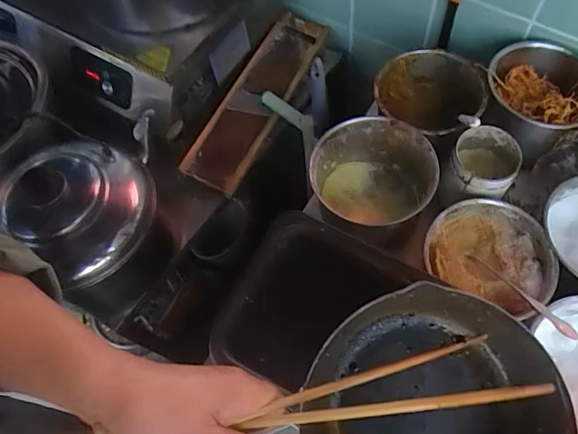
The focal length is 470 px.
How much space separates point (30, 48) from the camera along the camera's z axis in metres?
0.820

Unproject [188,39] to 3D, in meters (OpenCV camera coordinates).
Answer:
(-0.148, -0.264, 0.710)

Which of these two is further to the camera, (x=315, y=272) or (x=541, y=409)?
(x=315, y=272)

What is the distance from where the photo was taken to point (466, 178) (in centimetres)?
53.9

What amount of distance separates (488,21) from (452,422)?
498mm

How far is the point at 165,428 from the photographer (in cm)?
28.4

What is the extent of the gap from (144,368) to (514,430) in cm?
29.7

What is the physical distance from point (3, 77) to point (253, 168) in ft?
1.381

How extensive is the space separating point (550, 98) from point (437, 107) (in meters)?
0.142

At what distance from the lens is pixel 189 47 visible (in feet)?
2.323

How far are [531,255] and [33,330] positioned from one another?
493 millimetres

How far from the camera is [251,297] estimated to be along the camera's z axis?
0.479 metres

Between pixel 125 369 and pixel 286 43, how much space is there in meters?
0.696

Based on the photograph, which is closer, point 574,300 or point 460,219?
point 574,300

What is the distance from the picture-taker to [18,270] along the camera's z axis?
34.6 cm

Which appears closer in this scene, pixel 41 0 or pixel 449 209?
pixel 449 209

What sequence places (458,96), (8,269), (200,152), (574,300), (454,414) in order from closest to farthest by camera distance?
1. (8,269)
2. (454,414)
3. (574,300)
4. (458,96)
5. (200,152)

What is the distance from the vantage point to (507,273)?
523mm

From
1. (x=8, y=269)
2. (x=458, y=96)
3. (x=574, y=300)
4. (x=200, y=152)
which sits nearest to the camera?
(x=8, y=269)

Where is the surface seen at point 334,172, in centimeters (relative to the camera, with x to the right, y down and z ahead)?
(6.3, -6.1, 64.2)

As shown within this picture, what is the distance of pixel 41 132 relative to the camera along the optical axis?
69.6 centimetres

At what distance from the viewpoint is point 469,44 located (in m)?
0.648

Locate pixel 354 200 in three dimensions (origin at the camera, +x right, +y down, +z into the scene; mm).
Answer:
(93, -23, 646)
